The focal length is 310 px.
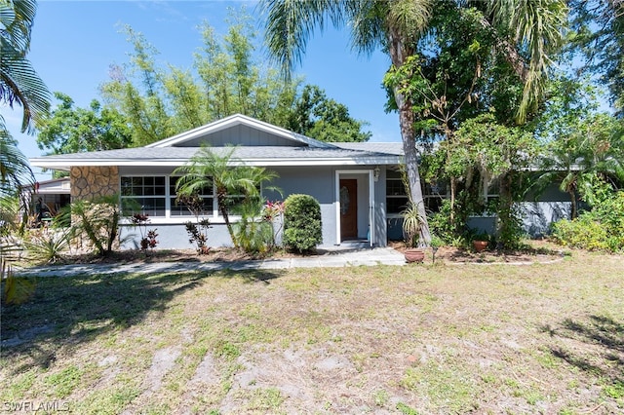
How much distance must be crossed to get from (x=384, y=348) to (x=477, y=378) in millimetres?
966

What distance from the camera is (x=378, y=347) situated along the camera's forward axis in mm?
3664

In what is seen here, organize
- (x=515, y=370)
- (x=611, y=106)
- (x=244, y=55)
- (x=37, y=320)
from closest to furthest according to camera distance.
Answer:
1. (x=515, y=370)
2. (x=37, y=320)
3. (x=611, y=106)
4. (x=244, y=55)

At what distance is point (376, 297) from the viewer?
5.30 m

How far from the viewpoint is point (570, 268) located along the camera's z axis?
281 inches

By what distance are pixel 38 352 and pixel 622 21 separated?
67.7 feet

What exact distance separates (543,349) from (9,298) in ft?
22.3

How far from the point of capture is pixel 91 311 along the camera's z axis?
4867 millimetres

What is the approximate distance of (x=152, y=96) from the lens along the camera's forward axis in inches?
889

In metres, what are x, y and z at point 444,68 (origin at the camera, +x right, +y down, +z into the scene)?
(4.08, -4.29, 9.64)

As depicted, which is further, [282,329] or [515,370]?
[282,329]

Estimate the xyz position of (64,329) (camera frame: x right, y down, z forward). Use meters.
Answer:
(-3.34, 1.65, 4.21)

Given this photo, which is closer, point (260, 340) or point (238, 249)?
point (260, 340)

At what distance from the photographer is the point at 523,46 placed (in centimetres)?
872

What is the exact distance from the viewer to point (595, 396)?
9.20ft

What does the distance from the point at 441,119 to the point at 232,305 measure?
7912 mm

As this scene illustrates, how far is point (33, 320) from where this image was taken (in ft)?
15.0

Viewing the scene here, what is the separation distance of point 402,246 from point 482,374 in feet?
23.1

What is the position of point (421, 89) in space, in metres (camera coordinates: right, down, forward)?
(3.08, -3.33, 8.77)

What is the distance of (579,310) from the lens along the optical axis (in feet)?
15.5

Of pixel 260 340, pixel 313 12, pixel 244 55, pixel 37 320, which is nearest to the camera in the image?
pixel 260 340

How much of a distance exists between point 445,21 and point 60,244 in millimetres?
12431

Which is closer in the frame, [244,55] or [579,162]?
[579,162]
